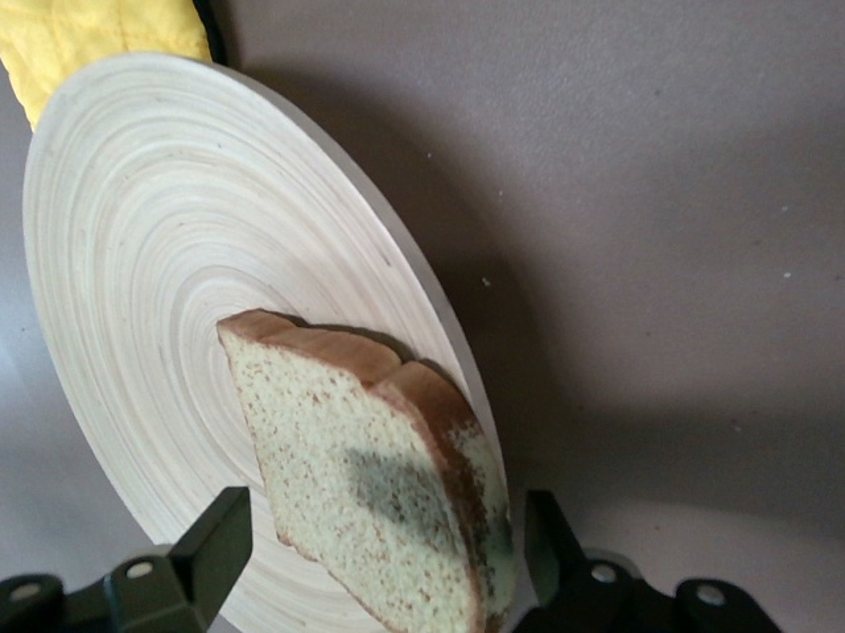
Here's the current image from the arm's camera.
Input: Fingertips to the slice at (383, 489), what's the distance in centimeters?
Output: 0.6 cm
